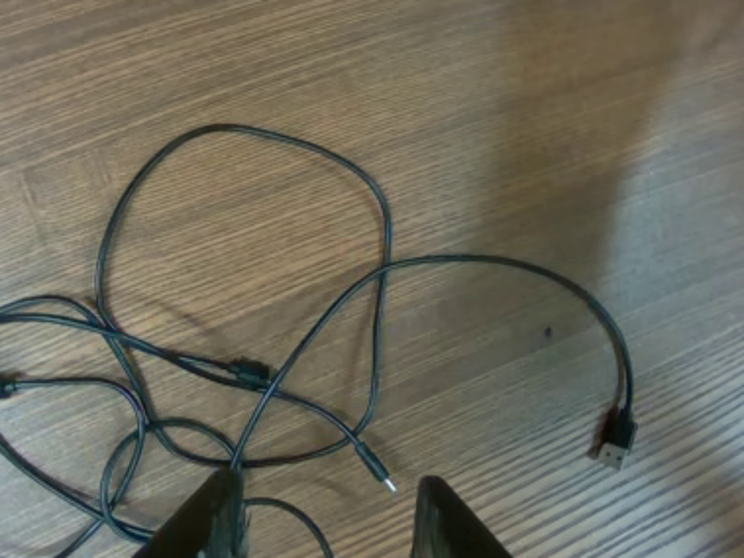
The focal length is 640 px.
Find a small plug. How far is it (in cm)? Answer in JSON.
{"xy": [617, 433], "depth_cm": 36.2}
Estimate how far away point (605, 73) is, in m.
0.38
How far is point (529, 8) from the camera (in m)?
0.36
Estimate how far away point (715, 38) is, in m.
0.40
